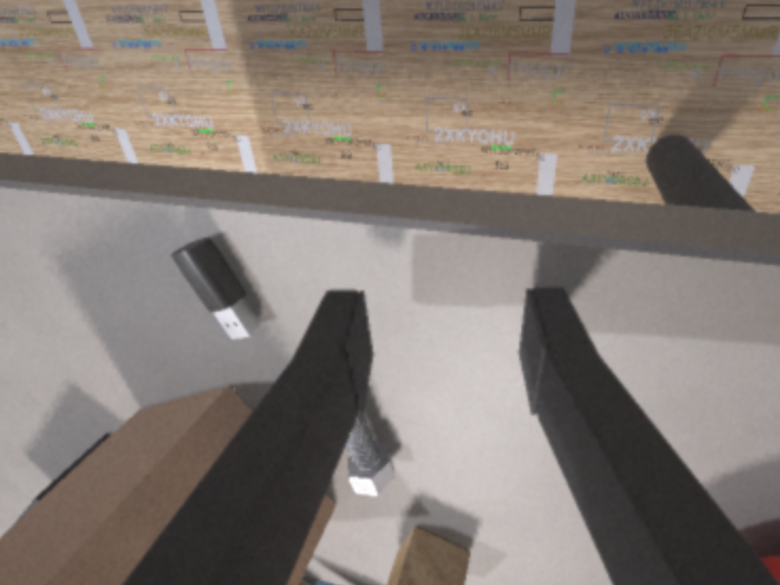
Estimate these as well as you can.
Tell the distance of the fingers tips to the bolt at <367, 461>. I need it in centimetres.
8.0 cm
The gripper needs to line up with the plug at <217, 287>; what side-to-side move does that take, in centimetres?
left: 7.1 cm
How far left/right must the TCP travel to sit in line with the block at <427, 583>, in centimetres?
left: 0.9 cm
How far to the left or right of where the gripper is pointing is the box at <109, 526>, in centimetres?
left: 10.0 cm
Operator check: pixel <20, 331> left or right of TCP?
left
Looking at this photo, what's the depth of the box at <109, 526>, in centimetres?
12.6 cm
What's the distance from my viewpoint to the plug at <217, 287>, in centimetres?
13.2 cm
Suppose you drive the end effector forward by 9.3 cm. Would you still come up short of pixel <58, 181>?
no
